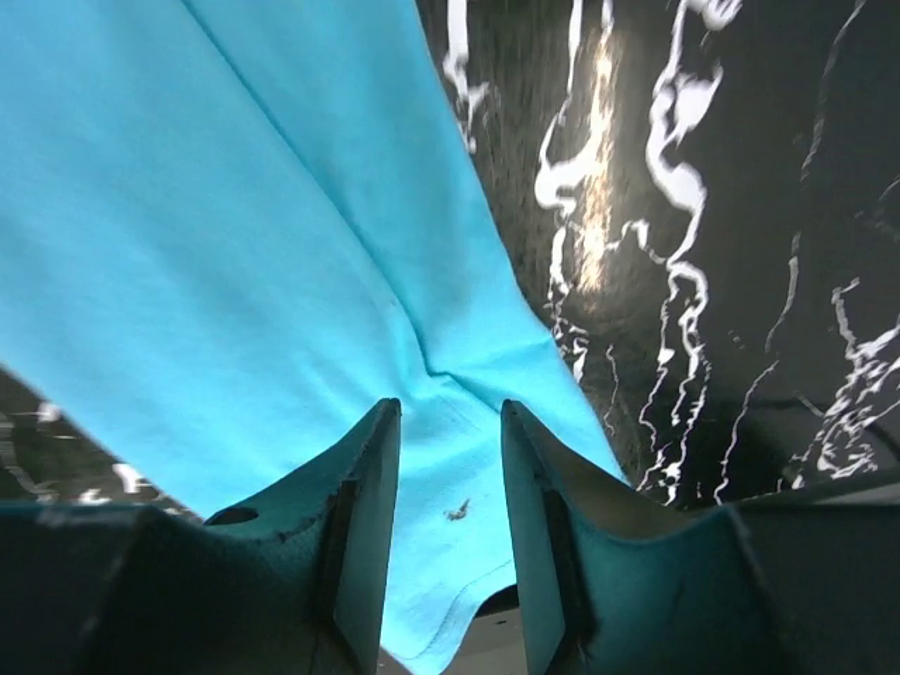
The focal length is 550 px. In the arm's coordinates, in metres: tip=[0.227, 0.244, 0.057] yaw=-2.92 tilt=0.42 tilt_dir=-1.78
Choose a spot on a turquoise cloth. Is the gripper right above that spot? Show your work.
Turquoise cloth: at (255, 249)
Going straight down, the gripper lands at: (425, 338)
Gap right in the image ~ -0.051 m
Gap up in the image ~ 0.035 m
Image right, in the arm's axes = (cos(yaw), sin(yaw)) = (cos(-2.92), sin(-2.92)) = (-0.976, -0.220)
Image up, in the arm's axes = (-sin(yaw), cos(yaw)) = (0.220, -0.976)
Move = gap right * image right + gap up * image up = -0.051 * (-0.976, -0.220) + 0.035 * (0.220, -0.976) = (0.057, -0.023) m
Goal = tip + move = (0.227, 0.244) + (0.057, -0.023) = (0.284, 0.221) m
Distance to move = sqrt(0.057**2 + (-0.023)**2) = 0.061 m
Lined up (within 0.02 m)? 0.061 >= 0.02, so no
